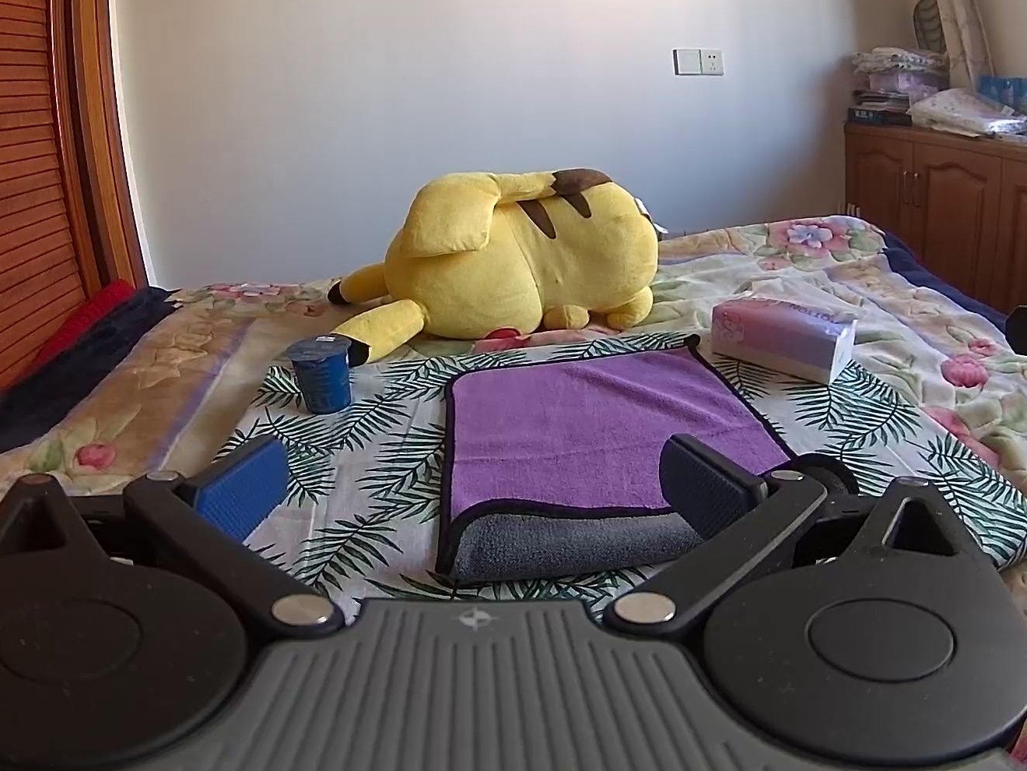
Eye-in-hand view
The range from the camera to the blue cup seen at x=323, y=378 is 0.550 m.
Between the yellow plush toy seen at x=527, y=257 and the purple towel seen at x=597, y=428, the one more in the foreground is the purple towel.
The yellow plush toy seen at x=527, y=257 has a width of 0.206 m.
The span of the yellow plush toy seen at x=527, y=257 along its longest direction is 0.369 m.
In camera coordinates, the leaf-print cloth seen at x=364, y=428 has a depth of 0.530 m.
The distance separating the leaf-print cloth seen at x=364, y=428 and the pink tissue pack seen at x=784, y=339 is roughly 0.430 m.
